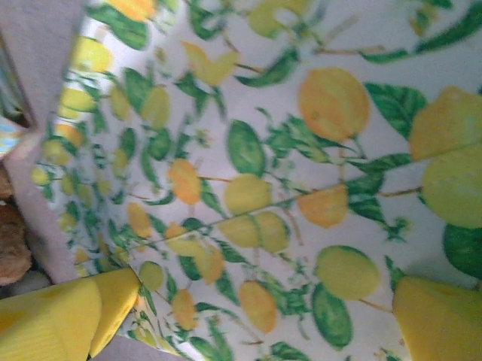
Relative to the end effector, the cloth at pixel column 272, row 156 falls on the right.
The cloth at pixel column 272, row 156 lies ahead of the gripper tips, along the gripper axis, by 1.7in.
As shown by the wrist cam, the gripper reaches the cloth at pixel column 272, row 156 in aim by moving up.
